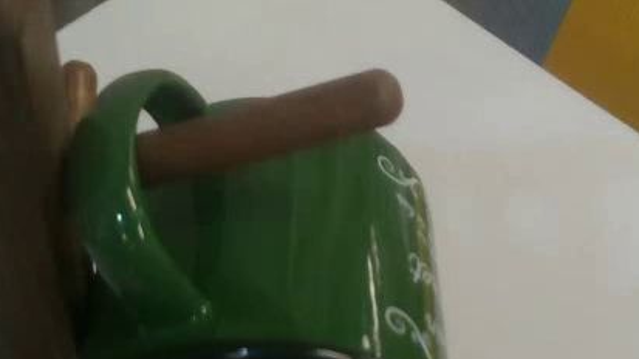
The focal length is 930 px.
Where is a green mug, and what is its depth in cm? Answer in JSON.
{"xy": [314, 270], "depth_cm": 17.8}
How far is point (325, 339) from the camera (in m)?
0.17
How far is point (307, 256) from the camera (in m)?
0.18
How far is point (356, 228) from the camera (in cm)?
18.7
